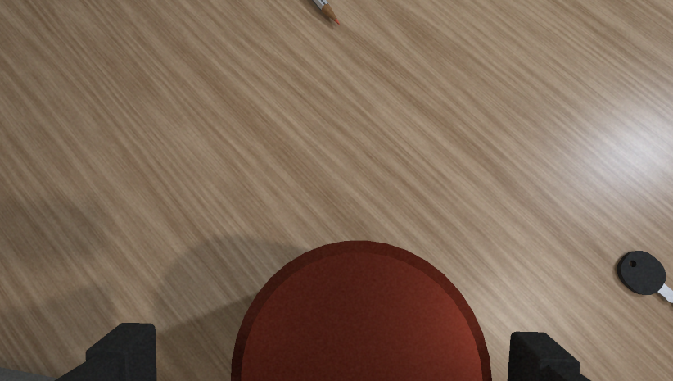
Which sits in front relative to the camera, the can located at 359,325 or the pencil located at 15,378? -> The can.
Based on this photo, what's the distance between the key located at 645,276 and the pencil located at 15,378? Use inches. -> 13.9 in.
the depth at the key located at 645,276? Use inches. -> 8.1 in.
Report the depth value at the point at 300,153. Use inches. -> 9.1 in.
